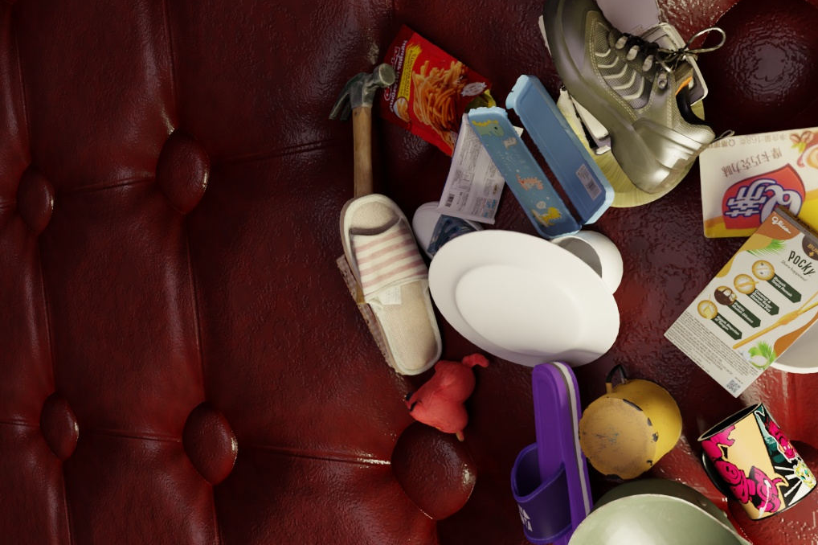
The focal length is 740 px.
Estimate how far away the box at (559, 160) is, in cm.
88.1
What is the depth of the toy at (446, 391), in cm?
102.9
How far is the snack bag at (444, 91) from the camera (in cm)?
102.5
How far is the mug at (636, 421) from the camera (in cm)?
87.4
